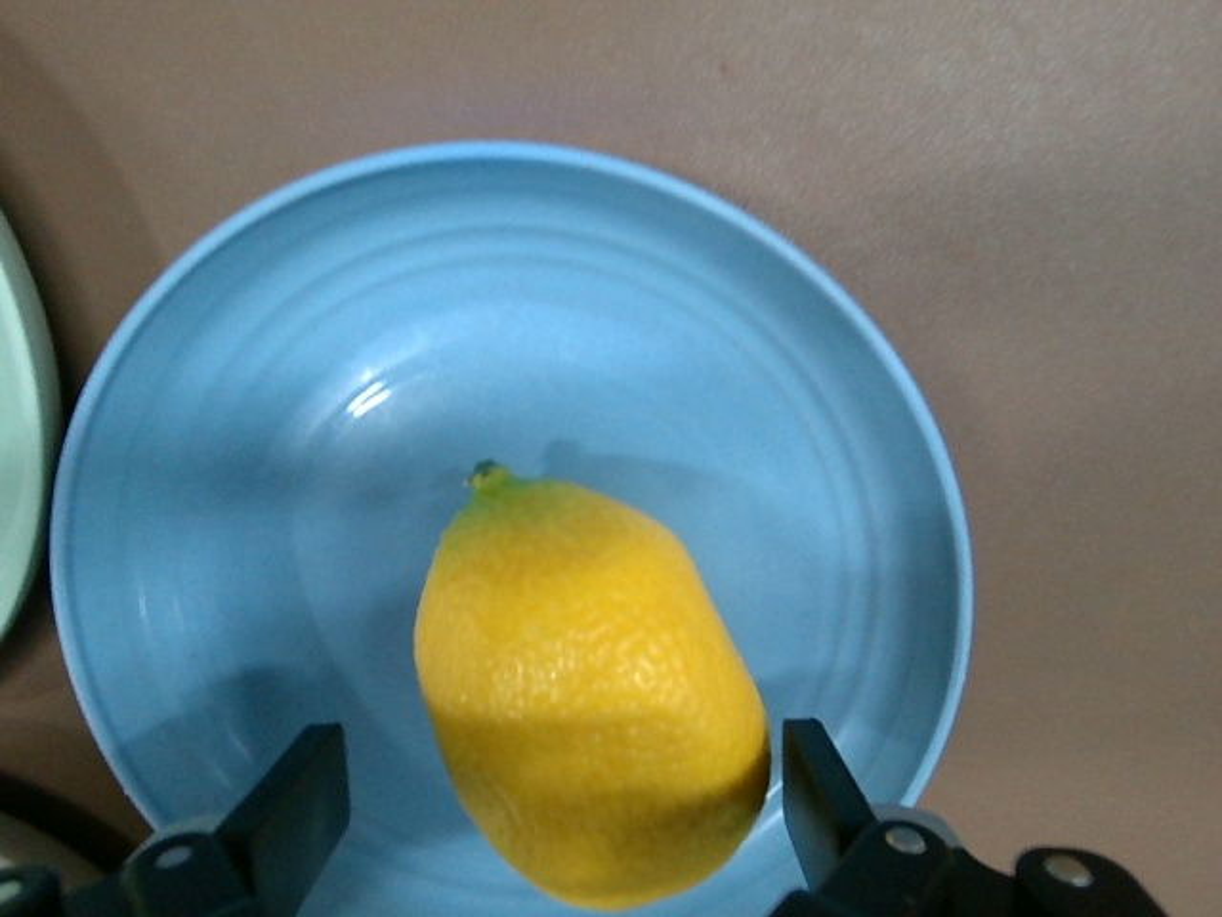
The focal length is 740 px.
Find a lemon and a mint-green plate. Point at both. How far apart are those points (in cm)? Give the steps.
Lemon: at (592, 698), depth ≈ 12.0 cm
Mint-green plate: at (27, 358), depth ≈ 15.5 cm
Gap across the image ≈ 13.5 cm
Depth gap = 15.5 − 12.0 = 3.5 cm
Straight-line distance = √(gap across the image² + depth gap²) = √(13.5² + 3.5²) = 13.9 cm
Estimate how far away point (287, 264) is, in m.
0.151
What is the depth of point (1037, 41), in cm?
15.2
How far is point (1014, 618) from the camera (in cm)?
18.0
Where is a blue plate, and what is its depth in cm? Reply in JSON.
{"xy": [430, 310], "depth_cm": 15.8}
